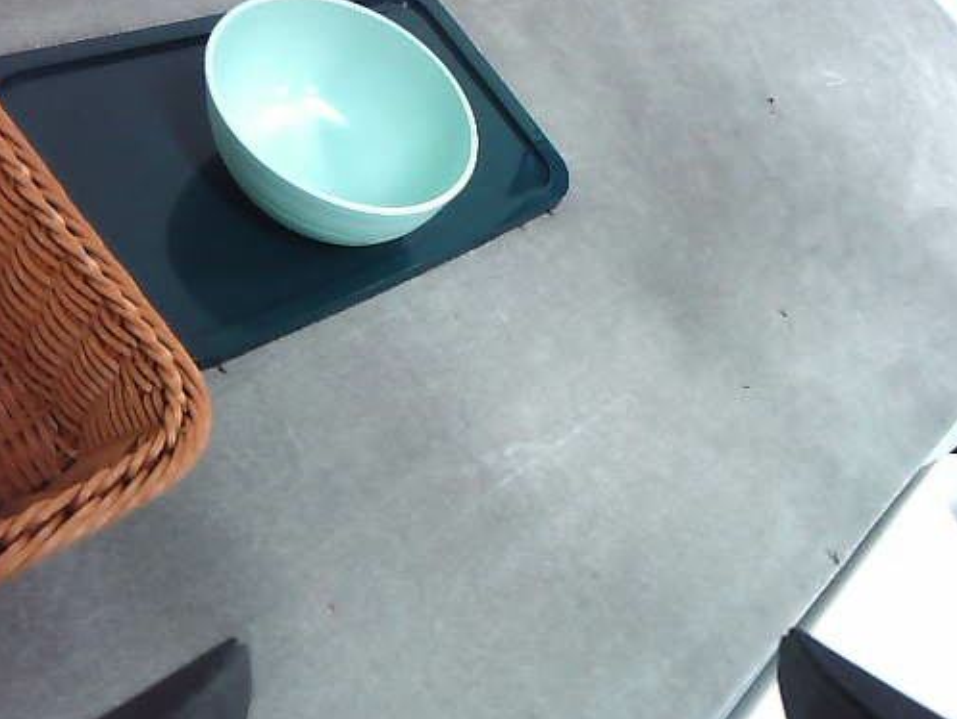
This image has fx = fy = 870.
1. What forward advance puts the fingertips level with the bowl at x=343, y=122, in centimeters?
36.2 cm
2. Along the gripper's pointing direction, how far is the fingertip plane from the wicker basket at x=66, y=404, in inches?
7.7 in
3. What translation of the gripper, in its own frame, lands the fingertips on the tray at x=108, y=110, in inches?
7.2 in left, 3.0 in up, 12.3 in forward
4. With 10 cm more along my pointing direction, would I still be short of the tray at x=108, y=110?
yes
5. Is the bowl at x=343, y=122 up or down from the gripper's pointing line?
up
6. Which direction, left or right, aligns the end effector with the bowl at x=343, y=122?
left
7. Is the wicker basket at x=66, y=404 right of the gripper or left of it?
left
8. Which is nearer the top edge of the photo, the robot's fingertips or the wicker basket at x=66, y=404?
the wicker basket at x=66, y=404
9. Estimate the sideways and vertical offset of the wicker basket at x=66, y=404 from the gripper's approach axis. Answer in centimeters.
16.3 cm left, 2.4 cm down
